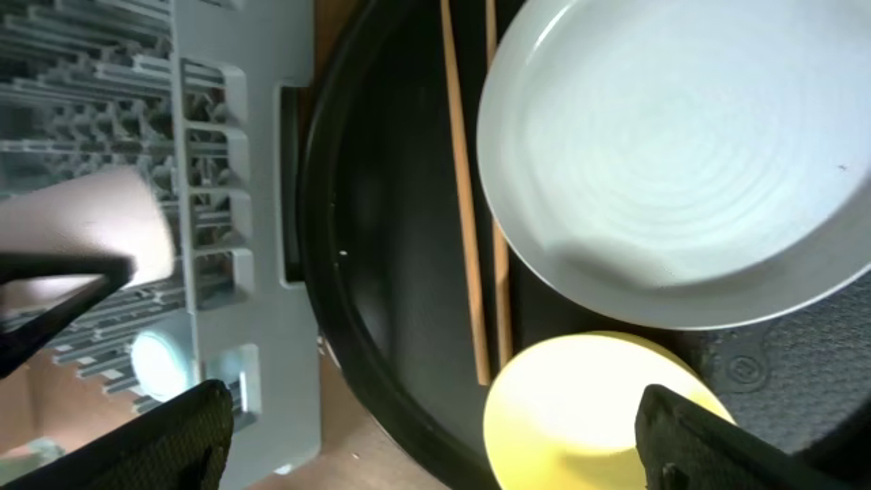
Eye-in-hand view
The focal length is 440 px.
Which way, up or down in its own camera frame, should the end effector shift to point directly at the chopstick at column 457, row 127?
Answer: up
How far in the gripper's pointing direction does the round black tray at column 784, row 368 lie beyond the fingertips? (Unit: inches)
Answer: around 4in
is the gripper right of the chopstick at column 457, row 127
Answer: no
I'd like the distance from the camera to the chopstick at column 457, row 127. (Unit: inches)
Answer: around 11in
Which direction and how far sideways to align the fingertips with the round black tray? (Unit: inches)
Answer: right 6in
